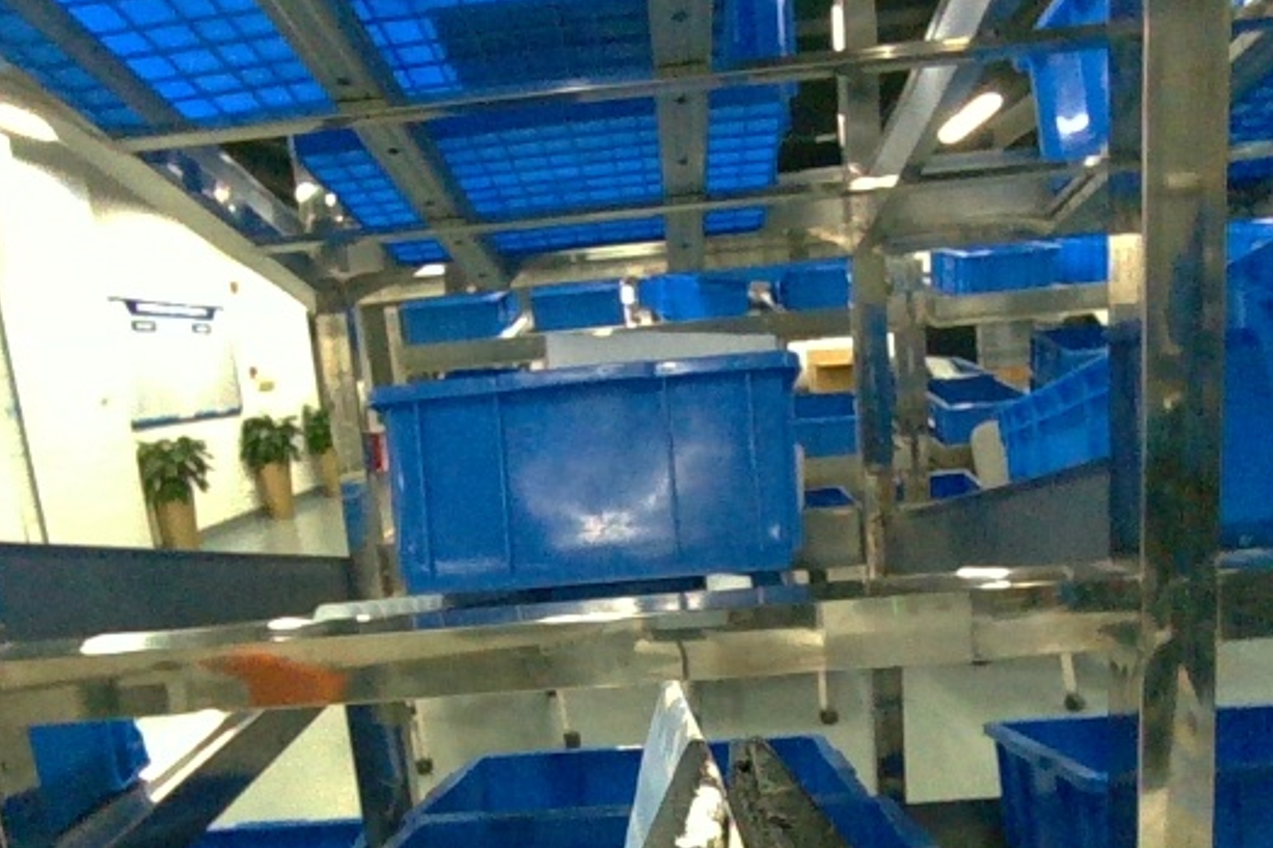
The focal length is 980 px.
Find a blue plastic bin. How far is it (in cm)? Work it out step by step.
Position in the image: (603, 472)
Opposite edges: (393, 490), (795, 459)
Span in pixels = √((795 - 393)² + (490 - 459)²) = 403 px
Physical span ≈ 32.8 cm
Distance from the camera = focal length × physical span / span in pixels = 980 × 32.8 / 403 = 79.8 cm
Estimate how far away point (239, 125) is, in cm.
76.2
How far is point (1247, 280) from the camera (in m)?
0.565
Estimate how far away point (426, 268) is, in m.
1.177
